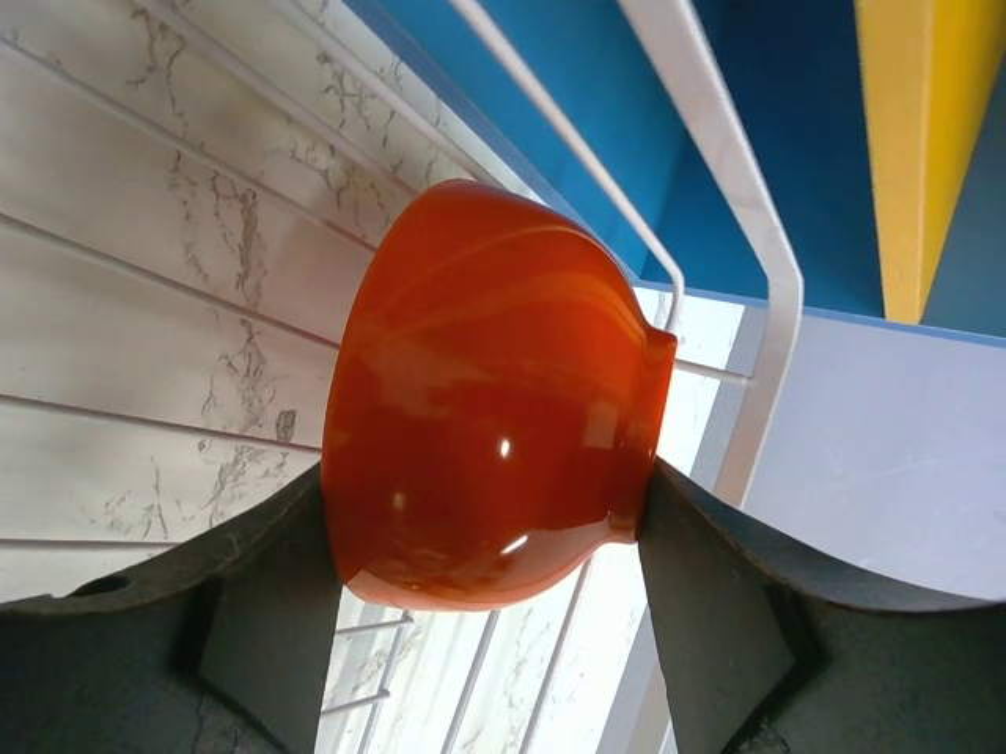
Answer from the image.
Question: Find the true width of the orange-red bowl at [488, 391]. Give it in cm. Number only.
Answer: 6.5

